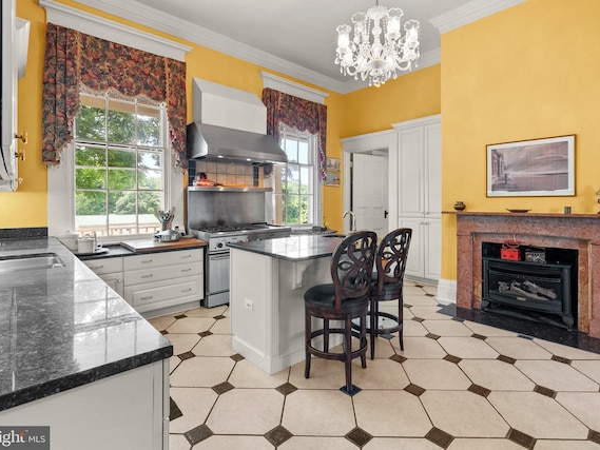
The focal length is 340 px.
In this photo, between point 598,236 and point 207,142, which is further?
point 207,142

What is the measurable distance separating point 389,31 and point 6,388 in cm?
296

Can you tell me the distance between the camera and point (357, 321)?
10.8 feet

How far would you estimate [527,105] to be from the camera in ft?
11.2

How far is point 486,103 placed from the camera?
372cm

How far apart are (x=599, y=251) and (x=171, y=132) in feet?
15.2

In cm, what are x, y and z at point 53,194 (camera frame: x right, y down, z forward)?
(-248, -31, 353)

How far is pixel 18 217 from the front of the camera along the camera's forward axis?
3.38 metres

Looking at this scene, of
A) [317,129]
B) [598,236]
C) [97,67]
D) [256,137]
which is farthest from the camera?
[317,129]

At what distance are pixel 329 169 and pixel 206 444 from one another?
487 cm

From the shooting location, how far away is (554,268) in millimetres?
3236

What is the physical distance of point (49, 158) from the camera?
341 cm

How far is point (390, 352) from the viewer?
9.02 feet

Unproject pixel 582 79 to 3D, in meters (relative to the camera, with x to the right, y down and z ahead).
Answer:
(2.68, -1.38, 3.09)

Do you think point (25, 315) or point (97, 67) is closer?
point (25, 315)

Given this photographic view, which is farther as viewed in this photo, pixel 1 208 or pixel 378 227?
pixel 378 227

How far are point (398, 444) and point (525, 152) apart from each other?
316 cm

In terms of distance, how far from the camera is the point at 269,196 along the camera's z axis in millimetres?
5200

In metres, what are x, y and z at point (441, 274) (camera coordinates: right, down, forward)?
(1.79, 0.62, 4.20)

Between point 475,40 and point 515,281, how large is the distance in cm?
275

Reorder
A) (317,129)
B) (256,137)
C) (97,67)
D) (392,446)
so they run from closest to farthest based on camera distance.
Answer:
(392,446), (97,67), (256,137), (317,129)

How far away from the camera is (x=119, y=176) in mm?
4004

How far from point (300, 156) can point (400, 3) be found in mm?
2635
